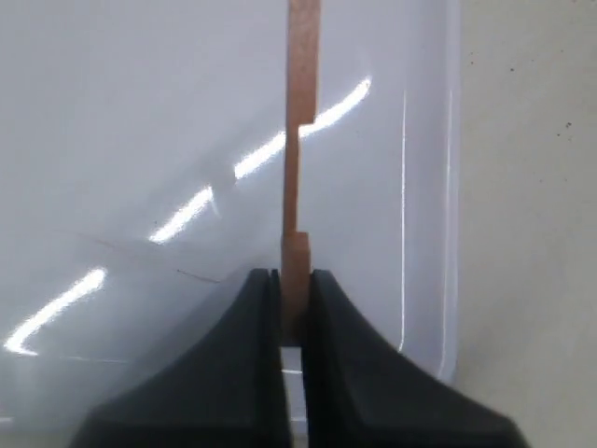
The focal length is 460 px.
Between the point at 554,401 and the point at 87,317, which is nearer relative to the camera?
the point at 87,317

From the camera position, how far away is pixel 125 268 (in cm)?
15.3

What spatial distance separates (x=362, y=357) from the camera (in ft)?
0.248

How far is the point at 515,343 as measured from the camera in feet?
0.613

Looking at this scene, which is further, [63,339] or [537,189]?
[537,189]

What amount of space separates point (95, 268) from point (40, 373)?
0.113 ft

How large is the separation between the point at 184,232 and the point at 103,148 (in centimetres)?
4.0

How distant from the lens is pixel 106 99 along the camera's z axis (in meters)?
0.161

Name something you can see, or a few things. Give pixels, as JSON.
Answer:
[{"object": "flat light-brown notched wooden stick", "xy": [297, 140]}]

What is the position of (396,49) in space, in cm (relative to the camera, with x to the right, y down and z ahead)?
(4.2, -6.5, 19.5)

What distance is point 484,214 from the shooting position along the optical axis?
0.632 ft

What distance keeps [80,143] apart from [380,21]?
0.421 feet

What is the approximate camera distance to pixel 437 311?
180 mm

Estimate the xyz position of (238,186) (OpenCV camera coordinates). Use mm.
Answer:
(-21, -6, 168)

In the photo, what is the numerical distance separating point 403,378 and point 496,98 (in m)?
0.169

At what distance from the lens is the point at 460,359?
0.179m

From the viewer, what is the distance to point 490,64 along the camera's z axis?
20.6 cm

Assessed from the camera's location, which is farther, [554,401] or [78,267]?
[554,401]
